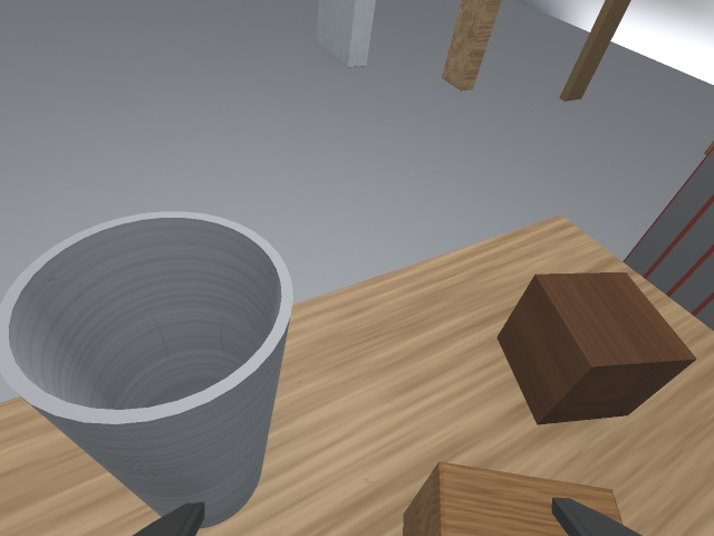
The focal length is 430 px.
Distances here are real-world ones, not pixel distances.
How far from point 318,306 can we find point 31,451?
0.15 meters

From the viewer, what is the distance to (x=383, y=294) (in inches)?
10.72

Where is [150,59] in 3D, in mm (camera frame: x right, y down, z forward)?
(-1188, -1194, 2467)

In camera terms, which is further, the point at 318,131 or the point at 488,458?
the point at 318,131

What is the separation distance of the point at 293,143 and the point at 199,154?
16.96 inches

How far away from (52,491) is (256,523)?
0.269 ft

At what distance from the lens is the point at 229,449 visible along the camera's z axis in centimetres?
11.8

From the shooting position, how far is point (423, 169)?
2012 millimetres

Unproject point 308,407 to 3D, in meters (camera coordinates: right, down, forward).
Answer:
(-0.024, 0.068, 0.212)

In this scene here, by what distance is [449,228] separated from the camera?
1.72m

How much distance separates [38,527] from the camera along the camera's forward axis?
163 millimetres

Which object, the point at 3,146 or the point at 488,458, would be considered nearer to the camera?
the point at 488,458

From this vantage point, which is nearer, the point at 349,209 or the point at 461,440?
the point at 461,440

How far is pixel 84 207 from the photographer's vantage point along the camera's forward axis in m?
1.52

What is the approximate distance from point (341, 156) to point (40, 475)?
6.280 ft

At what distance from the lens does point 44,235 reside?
1398 mm

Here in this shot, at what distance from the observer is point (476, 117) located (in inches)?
98.57

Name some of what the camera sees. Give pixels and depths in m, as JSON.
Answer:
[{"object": "cube", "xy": [589, 346], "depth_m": 0.191}, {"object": "cup", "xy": [156, 346], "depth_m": 0.157}]
